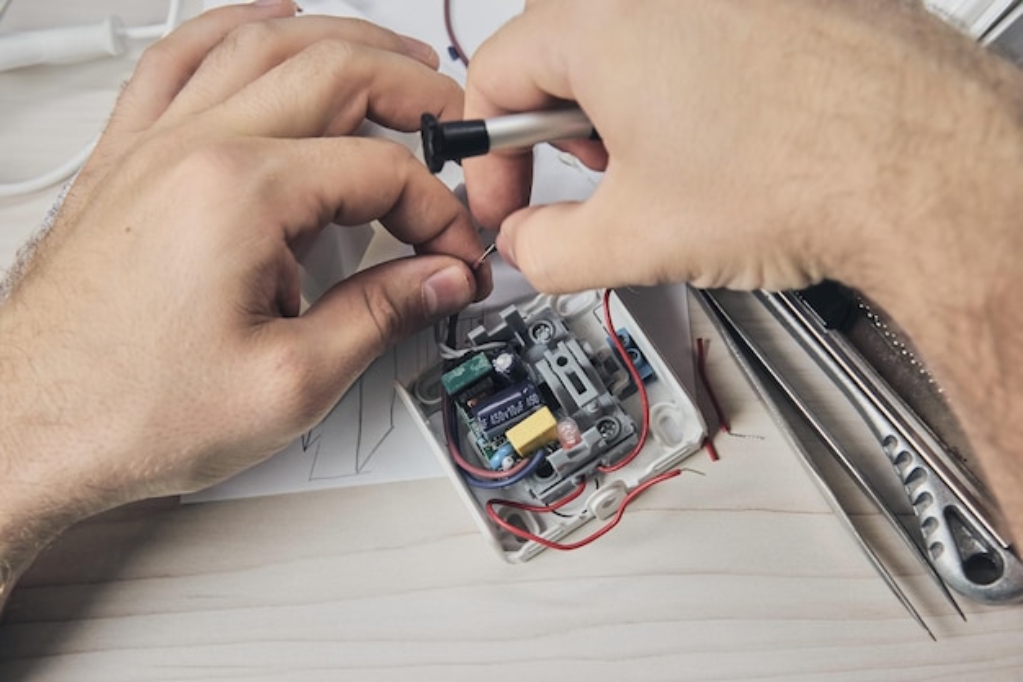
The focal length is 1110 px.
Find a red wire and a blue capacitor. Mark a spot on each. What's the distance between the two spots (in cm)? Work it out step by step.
Red wire: at (584, 540), depth ≈ 32.5 cm
Blue capacitor: at (507, 408), depth ≈ 32.1 cm
Difference in the image plane ≈ 4.5 cm
Depth difference = 32.5 - 32.1 = 0.4 cm
Straight-line distance = √(difference in the image plane² + depth difference²) = √(4.5² + 0.4²) = 4.5 cm
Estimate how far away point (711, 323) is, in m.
0.354
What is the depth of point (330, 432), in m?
0.344
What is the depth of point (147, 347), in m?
0.295
